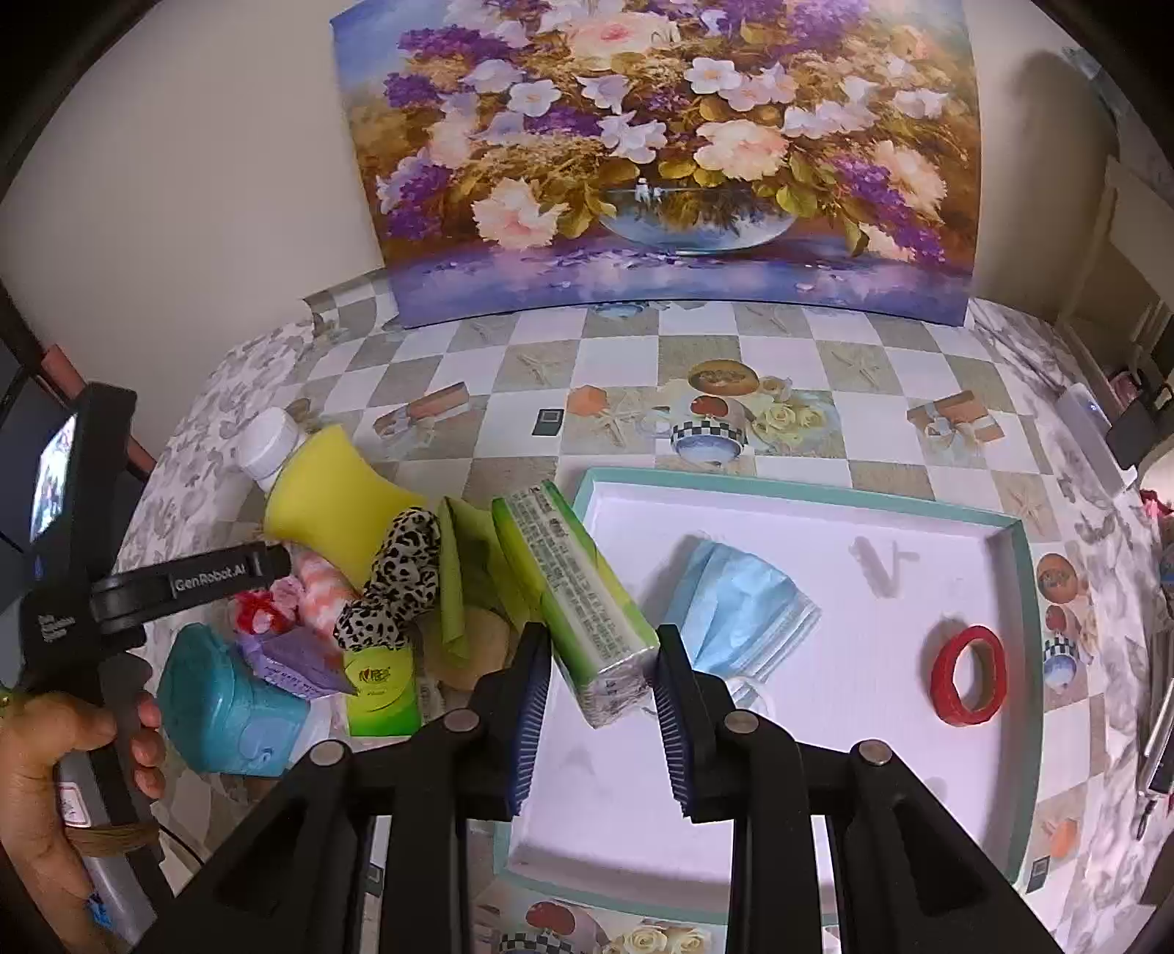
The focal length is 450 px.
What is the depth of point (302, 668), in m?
0.20
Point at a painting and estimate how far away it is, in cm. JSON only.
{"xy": [660, 147], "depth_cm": 27.3}
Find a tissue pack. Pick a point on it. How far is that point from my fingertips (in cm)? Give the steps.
Where the fingertips would meet: pixel (598, 641), depth ≈ 12.9 cm
Tissue pack: pixel (575, 598), depth ≈ 11.0 cm
Ahead = object depth − fingertip depth = 11.0 − 12.9 = -1.9 cm
Right of the fingertips ≈ -0.6 cm
Down from the fingertips ≈ -1.7 cm
Straight-line distance = √(ahead² + right² + down²) = √((-1.9)² + (-0.6)² + (-1.7)²) = 2.6 cm
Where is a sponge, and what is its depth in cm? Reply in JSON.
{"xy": [316, 499], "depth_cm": 21.9}
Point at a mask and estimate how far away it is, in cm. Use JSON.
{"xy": [742, 608], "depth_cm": 21.7}
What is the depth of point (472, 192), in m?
0.32
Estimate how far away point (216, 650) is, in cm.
18.6
